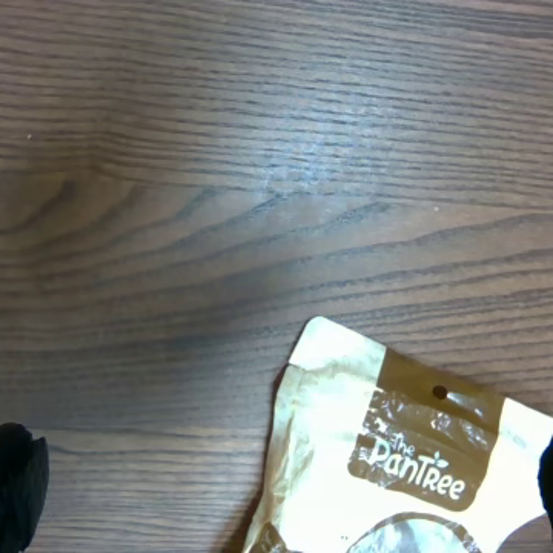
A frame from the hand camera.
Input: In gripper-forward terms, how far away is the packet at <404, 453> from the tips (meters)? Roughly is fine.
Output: 0.11 meters.
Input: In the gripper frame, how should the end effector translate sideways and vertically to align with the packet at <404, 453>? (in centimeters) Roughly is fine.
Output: Right: 6 centimeters, down: 11 centimeters.
